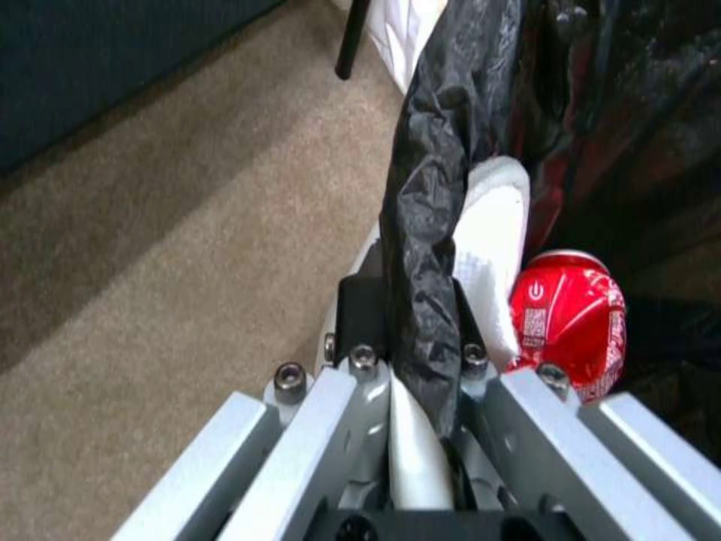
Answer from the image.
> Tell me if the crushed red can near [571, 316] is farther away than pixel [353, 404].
Yes
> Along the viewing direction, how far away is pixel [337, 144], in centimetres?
53.2 centimeters
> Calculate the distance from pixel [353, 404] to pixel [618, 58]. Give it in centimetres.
17.0 centimeters
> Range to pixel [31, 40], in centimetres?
21.3 centimeters
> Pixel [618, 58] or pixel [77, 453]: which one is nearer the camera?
Pixel [618, 58]
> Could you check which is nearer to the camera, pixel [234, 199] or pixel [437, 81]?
Pixel [437, 81]
